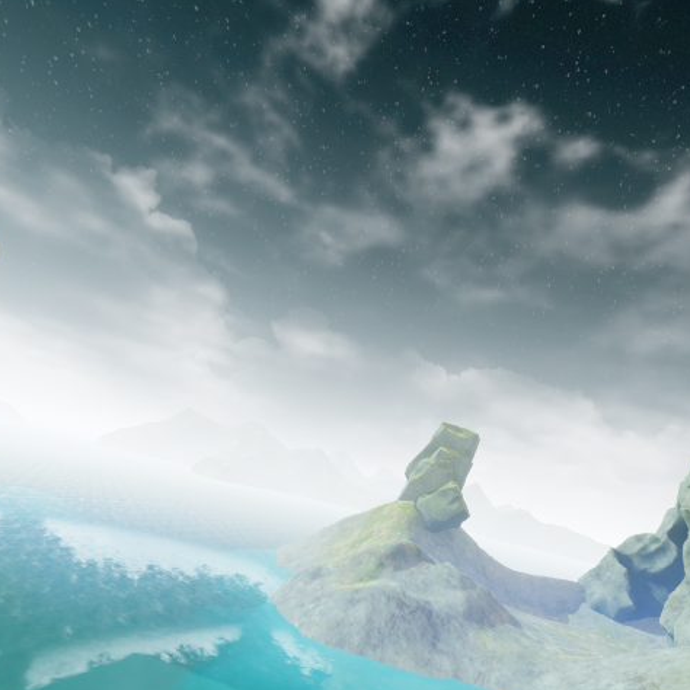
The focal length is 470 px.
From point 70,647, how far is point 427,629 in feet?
99.9

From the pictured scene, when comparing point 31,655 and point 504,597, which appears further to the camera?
point 504,597

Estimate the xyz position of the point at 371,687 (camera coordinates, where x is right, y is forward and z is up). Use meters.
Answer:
(2.02, 32.03, -25.34)

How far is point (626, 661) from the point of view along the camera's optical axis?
32.0m

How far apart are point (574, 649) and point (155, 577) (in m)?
54.1

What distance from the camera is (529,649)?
3698cm

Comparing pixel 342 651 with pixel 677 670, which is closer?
pixel 677 670

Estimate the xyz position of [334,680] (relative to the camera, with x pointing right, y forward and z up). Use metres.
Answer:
(-0.77, 32.69, -25.22)

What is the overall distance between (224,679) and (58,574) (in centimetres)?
3868

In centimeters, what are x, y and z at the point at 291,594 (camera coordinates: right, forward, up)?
(-512, 4373, -2472)

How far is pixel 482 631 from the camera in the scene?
39.8m

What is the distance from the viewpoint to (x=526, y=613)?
53.8 metres

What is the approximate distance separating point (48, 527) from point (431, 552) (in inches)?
2463

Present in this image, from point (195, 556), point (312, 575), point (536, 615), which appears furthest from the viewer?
point (195, 556)

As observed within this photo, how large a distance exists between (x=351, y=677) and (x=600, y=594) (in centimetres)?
3677

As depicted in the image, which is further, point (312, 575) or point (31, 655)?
point (312, 575)

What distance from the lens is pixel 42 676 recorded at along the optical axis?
3350cm

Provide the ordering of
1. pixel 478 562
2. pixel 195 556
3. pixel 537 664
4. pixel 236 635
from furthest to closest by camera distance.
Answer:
pixel 195 556 > pixel 478 562 > pixel 236 635 > pixel 537 664

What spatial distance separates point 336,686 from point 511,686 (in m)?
13.7

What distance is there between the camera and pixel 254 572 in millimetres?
61520

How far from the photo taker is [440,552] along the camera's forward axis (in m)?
59.9

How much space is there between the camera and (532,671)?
34282 millimetres

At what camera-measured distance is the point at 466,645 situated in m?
37.6
